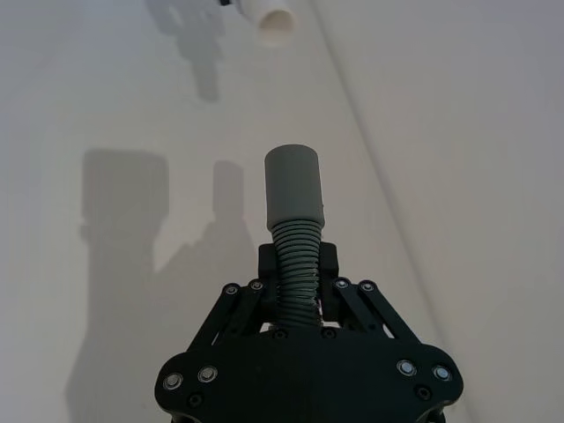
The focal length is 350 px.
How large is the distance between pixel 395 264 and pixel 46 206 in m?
0.335

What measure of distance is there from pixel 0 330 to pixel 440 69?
1.588ft

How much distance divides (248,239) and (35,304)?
149mm

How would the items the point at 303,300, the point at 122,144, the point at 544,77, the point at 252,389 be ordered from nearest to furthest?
the point at 252,389, the point at 303,300, the point at 122,144, the point at 544,77

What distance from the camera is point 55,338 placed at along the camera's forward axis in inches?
7.79

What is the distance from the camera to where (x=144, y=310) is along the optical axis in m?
0.230

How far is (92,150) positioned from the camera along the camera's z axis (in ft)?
0.783

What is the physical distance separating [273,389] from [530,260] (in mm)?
398

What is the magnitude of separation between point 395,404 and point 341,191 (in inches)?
11.61

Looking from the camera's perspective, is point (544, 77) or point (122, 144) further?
point (544, 77)

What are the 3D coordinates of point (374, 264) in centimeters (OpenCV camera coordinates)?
(9.7, 5.7, 37.1)

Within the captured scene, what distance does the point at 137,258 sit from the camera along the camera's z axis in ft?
0.772

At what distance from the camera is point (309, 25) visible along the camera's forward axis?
443 mm

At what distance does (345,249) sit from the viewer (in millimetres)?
351

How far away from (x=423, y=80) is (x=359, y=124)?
0.328 ft

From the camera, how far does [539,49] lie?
0.350 meters

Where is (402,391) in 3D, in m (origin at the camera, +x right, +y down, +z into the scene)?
(0.033, 0.050, 0.095)

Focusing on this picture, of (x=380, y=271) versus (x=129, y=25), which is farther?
(x=380, y=271)

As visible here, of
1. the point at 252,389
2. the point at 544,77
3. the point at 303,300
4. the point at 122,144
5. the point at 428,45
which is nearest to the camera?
the point at 252,389

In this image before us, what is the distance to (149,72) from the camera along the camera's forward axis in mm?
283

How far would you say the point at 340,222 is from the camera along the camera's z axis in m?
0.359

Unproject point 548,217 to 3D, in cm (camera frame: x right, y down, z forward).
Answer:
(28.1, 0.6, 36.4)

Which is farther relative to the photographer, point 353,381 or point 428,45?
point 428,45
